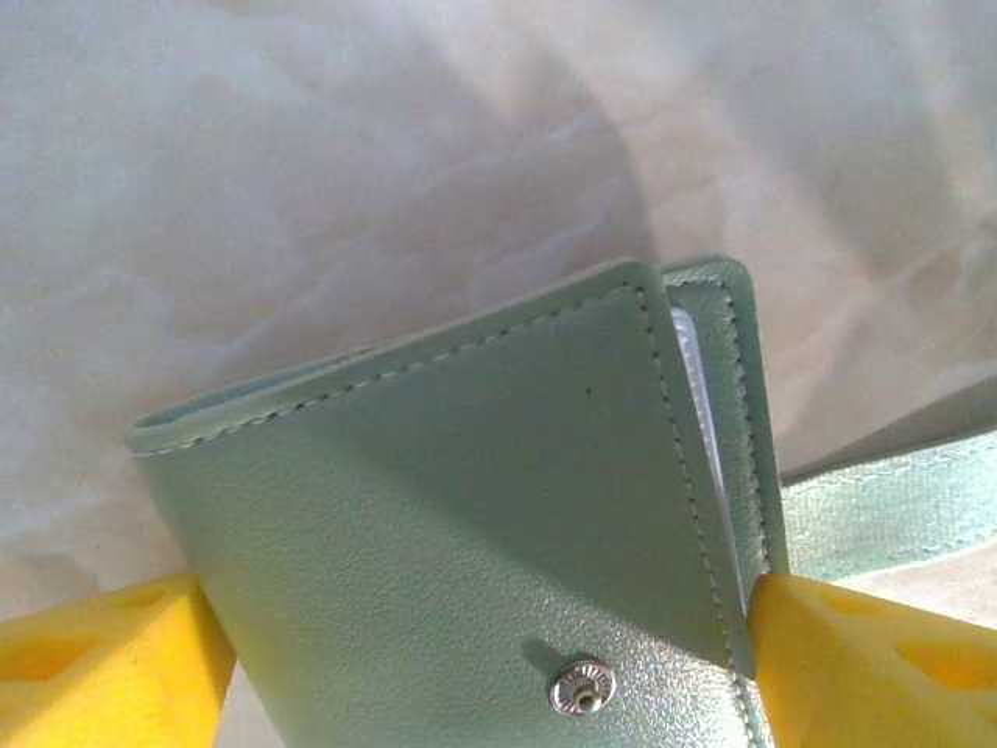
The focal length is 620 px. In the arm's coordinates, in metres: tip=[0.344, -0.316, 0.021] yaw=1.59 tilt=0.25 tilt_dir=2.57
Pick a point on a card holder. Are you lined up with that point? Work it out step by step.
Card holder: at (452, 468)
Going straight down, the gripper lands at: (493, 602)
Error right in the image ≈ -0.006 m
Error up in the image ≈ 0.029 m
Image right, in the arm's axes = (cos(yaw), sin(yaw)) = (cos(1.59), sin(1.59)) = (-0.019, 1.000)
Image up, in the arm's axes = (-sin(yaw), cos(yaw)) = (-1.000, -0.019)
Move = error right · image right + error up · image up = -0.006 · (-0.019, 1.000) + 0.029 · (-1.000, -0.019) = (-0.029, -0.007) m
New position = tip + move = (0.344, -0.316) + (-0.029, -0.007) = (0.315, -0.323) m
Length of the move = √((-0.029)² + (-0.007)²) = 0.030 m
Lined up (within 0.02 m)? 0.030 ≥ 0.02, so no
